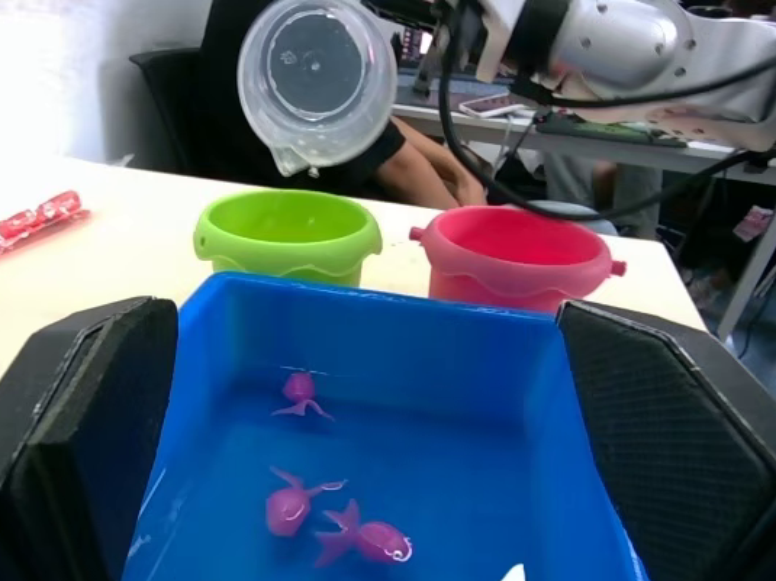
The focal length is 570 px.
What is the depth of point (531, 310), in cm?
32.7
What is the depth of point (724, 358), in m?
0.07
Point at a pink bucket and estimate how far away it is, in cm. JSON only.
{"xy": [488, 239], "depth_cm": 36.5}
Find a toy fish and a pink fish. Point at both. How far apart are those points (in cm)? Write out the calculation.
Toy fish: pixel (287, 506), depth ≈ 25.2 cm
Pink fish: pixel (382, 542), depth ≈ 23.7 cm
Offset in the image plane ≈ 4.2 cm
Depth offset = 25.2 − 23.7 = 1.5 cm
Straight-line distance = √(offset in the image plane² + depth offset²) = √(4.2² + 1.5²) = 4.5 cm
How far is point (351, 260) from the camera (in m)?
0.34
